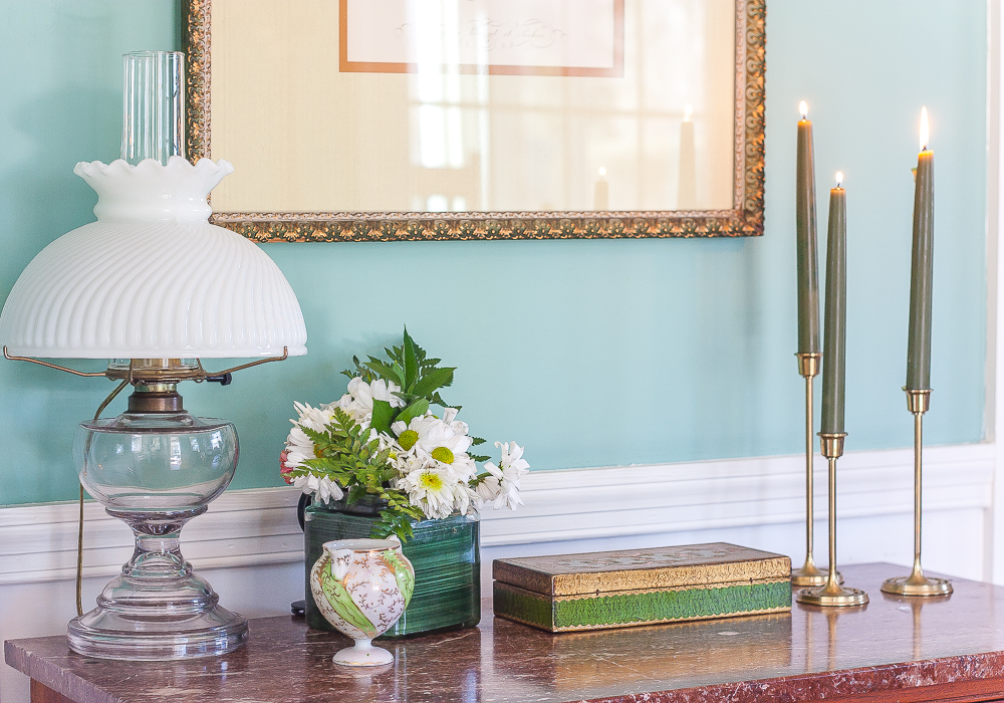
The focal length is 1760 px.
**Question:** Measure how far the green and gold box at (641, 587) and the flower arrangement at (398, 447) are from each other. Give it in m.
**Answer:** ~0.24 m

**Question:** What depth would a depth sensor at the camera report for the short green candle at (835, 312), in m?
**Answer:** ~1.62 m

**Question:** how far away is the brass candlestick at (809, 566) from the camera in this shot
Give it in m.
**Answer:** ~1.66 m

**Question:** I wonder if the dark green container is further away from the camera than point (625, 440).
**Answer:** Nope

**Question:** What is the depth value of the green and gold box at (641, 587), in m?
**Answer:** ~1.48 m

